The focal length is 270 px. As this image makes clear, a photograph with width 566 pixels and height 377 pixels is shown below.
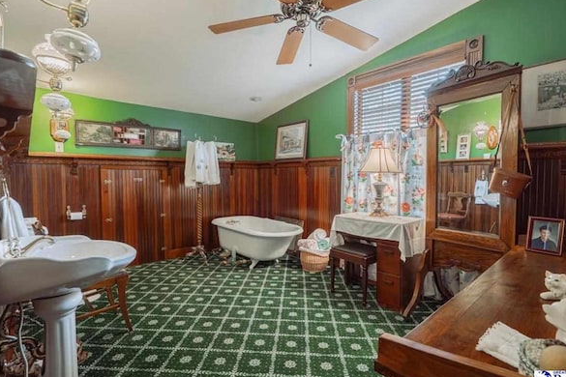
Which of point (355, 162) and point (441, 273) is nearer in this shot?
point (441, 273)

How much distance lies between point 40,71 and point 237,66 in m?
2.14

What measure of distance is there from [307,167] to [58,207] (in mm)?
3364

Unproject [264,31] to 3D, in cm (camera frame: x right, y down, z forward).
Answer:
(-18, -154, 262)

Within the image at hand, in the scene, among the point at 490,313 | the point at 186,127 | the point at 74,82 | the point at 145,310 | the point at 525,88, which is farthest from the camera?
the point at 186,127

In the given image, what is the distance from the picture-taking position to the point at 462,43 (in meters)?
2.55

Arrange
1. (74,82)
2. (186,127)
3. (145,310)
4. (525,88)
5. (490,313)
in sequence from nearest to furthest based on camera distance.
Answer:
(490,313) → (525,88) → (145,310) → (74,82) → (186,127)

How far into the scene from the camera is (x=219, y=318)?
2475mm

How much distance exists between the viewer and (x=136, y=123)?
4082 mm

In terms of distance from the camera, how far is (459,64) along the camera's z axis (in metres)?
2.60

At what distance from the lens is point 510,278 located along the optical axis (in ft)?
4.02

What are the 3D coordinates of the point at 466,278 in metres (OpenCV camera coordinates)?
(1.80, 0.88, 2.58)

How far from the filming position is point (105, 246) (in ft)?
5.69

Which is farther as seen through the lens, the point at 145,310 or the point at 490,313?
the point at 145,310

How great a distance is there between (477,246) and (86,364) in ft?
9.53

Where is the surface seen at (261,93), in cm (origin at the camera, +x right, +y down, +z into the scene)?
(-32, -145, 408)

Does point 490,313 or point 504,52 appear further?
point 504,52

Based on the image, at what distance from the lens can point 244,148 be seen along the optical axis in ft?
17.1

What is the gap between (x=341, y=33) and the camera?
2103mm

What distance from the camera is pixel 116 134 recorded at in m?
3.93

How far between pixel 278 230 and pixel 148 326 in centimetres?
242

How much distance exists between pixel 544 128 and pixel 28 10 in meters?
4.10

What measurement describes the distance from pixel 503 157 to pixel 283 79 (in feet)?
8.95
